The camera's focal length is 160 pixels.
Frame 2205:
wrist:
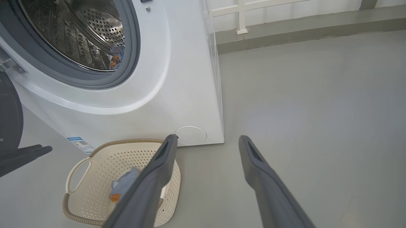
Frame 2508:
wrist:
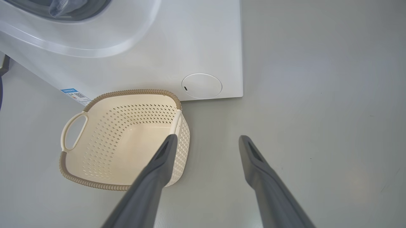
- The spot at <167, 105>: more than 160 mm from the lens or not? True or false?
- true
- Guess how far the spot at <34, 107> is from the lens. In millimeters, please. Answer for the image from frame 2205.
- 447 mm
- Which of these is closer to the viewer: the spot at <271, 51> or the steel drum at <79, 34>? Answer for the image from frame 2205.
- the steel drum at <79, 34>
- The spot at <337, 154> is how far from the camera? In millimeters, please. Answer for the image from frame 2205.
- 445 mm
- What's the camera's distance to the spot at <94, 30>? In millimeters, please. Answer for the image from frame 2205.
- 608 mm
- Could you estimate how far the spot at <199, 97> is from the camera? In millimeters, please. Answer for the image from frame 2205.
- 397 mm
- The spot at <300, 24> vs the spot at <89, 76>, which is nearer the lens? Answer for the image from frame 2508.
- the spot at <89, 76>
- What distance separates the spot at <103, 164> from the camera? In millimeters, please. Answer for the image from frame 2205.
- 496 mm
